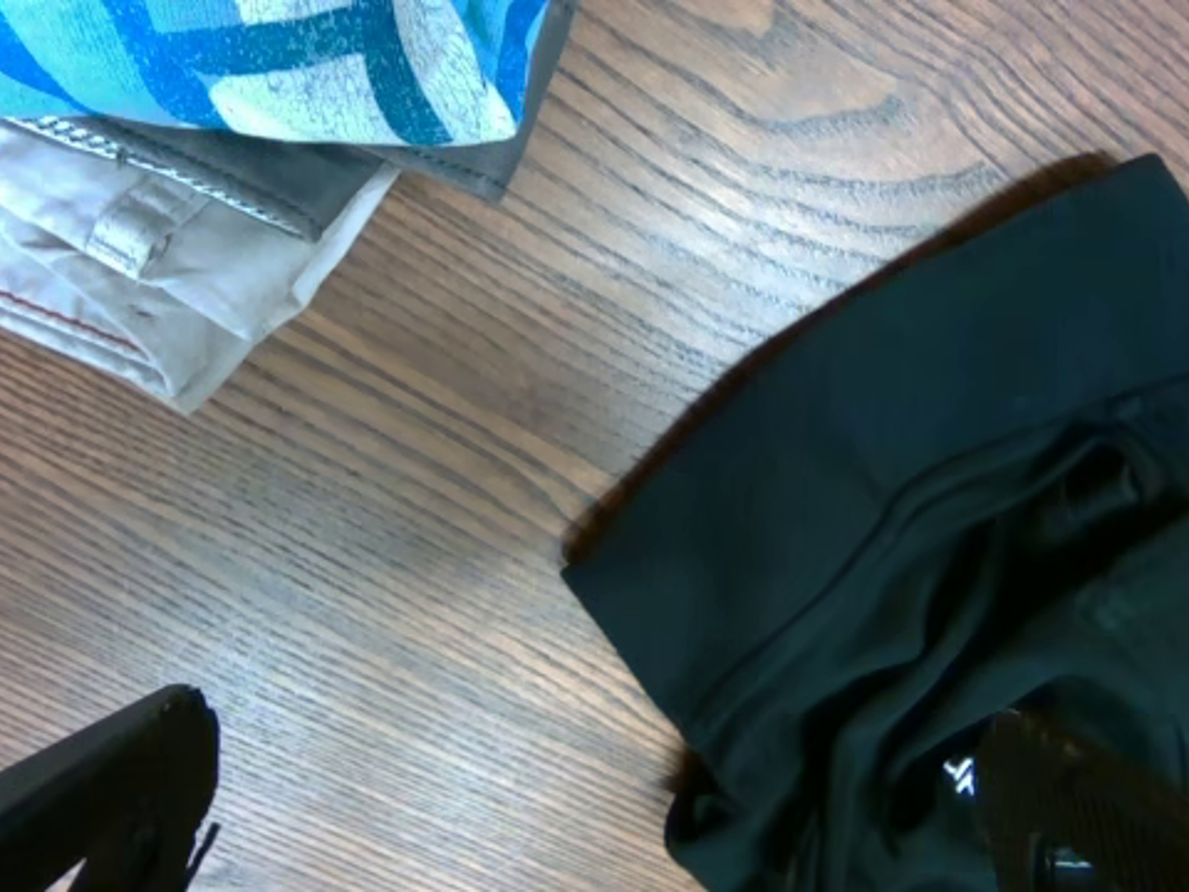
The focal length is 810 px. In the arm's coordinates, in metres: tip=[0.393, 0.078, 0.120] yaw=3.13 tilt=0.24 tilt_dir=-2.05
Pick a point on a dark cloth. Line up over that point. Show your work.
Dark cloth: pixel (1009, 506)
Where the gripper would land: (547, 461)
Error right in the picture ≈ 0.123 m
Error up in the picture ≈ -0.011 m
Picture right, in the arm's axes = (cos(yaw), sin(yaw)) = (cos(3.13), sin(3.13)) = (-1.000, 0.012)
Picture up, in the arm's axes = (-sin(yaw), cos(yaw)) = (-0.012, -1.000)
Move = error right × picture right + error up × picture up = 0.123 × (-1.000, 0.012) + (-0.011) × (-0.012, -1.000) = (-0.123, 0.012) m
New position = tip + move = (0.393, 0.078) + (-0.123, 0.012) = (0.270, 0.090) m
Length of the move = √((-0.123)² + 0.012²) = 0.124 m
Lined up before moving (within 0.02 m)? 0.124 ≥ 0.02, so no
